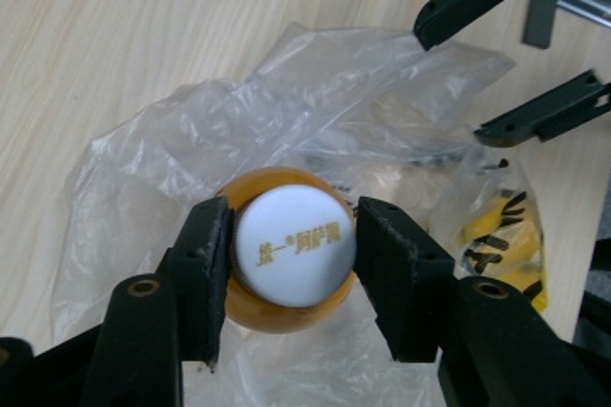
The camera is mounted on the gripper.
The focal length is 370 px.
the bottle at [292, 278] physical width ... 0.030 m.
